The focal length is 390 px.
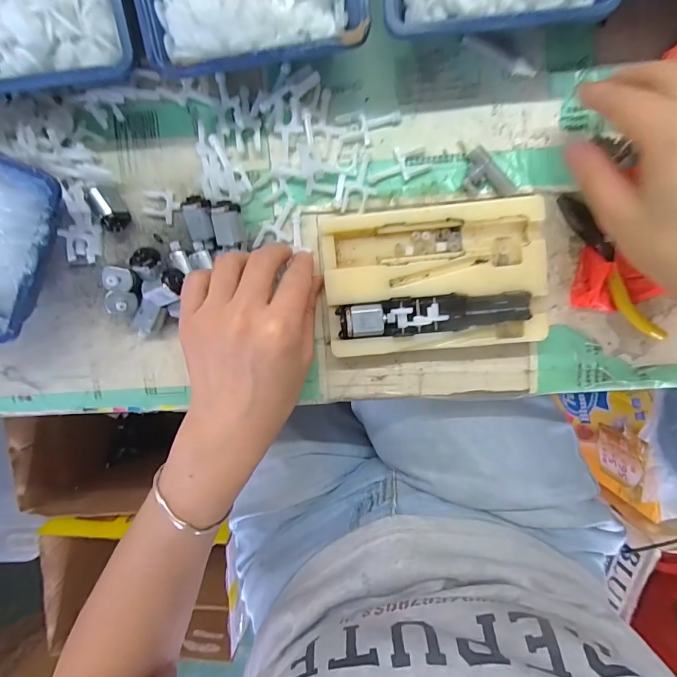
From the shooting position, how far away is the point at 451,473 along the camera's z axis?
32.4 centimetres

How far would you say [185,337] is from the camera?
0.221 m

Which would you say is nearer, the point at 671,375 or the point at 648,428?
the point at 671,375

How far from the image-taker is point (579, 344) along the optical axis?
0.271 m

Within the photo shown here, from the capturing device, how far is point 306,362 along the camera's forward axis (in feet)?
0.797

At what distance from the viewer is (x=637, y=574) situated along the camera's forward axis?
59.0cm

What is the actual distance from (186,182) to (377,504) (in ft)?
0.978

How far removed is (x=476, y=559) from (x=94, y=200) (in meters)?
0.354

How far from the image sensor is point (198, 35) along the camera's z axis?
0.695ft

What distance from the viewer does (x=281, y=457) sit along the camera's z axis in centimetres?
38.1

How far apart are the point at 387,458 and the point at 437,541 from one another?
9.9 centimetres

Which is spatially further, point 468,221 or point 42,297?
point 42,297

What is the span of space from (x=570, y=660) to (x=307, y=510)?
0.231m

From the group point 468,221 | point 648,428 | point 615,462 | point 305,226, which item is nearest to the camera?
point 468,221

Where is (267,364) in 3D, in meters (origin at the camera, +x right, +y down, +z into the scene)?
(-0.038, 0.014, 0.212)

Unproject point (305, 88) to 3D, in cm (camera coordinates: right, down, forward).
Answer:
(-2.0, -15.6, 24.7)

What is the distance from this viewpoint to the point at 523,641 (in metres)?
0.208

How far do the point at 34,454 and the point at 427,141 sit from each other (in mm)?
738

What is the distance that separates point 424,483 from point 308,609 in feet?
0.435

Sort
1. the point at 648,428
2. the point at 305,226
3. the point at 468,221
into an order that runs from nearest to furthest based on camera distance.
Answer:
the point at 468,221 → the point at 305,226 → the point at 648,428

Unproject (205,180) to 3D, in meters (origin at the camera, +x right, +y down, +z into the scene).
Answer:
(-0.086, -0.102, 0.254)

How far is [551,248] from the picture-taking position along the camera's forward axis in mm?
265
